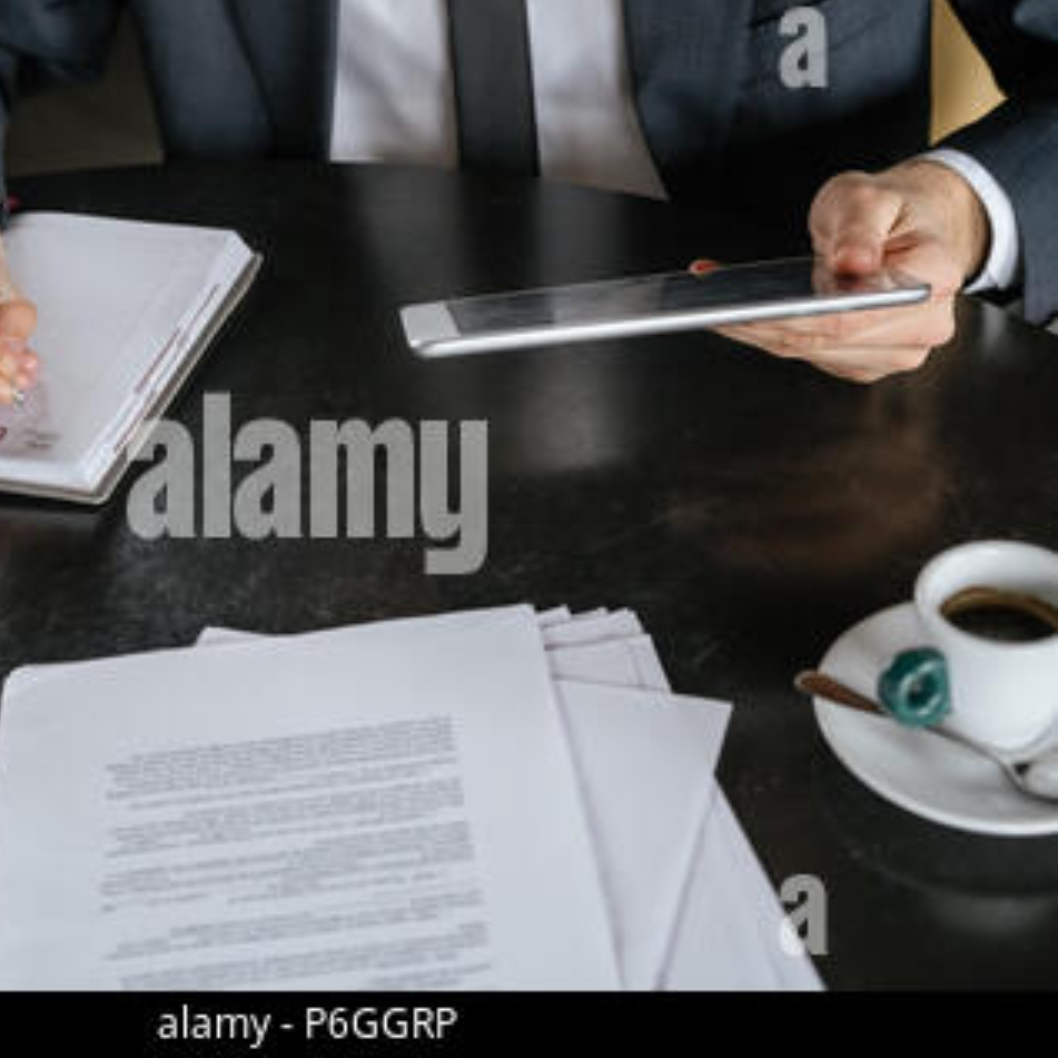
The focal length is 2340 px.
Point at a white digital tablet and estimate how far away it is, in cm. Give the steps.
Pixel: (649, 305)
Edge pixels: (402, 325), (922, 285)
Span in the image = √((922 − 402)² + (325 − 285)²) = 522 px
Actual span ≈ 20.3 cm
Depth = focal length × actual span / span in the image = 2340 × 20.3 / 522 = 91.0 cm
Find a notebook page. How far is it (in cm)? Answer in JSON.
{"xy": [75, 345], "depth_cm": 100.0}
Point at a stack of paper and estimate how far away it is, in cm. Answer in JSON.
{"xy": [338, 819], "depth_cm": 79.6}
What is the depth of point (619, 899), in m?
0.774
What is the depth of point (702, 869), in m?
0.782
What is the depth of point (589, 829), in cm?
79.3
